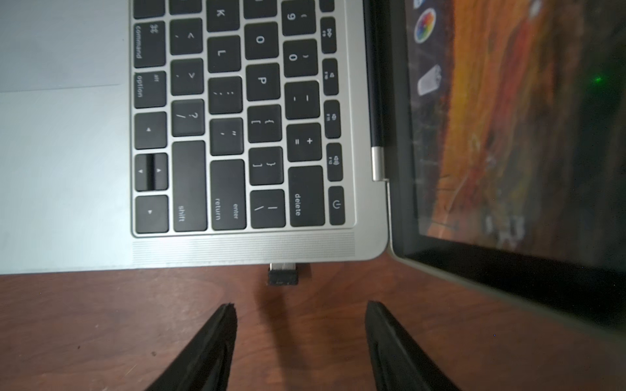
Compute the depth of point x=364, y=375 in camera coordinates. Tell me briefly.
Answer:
About 11.2cm.
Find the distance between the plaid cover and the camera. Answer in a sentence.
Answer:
I don't see the plaid cover anywhere in the frame.
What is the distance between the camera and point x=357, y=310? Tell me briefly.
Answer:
About 11.2cm from the camera.
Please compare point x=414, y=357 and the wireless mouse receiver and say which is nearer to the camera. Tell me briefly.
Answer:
Point x=414, y=357, it seems.
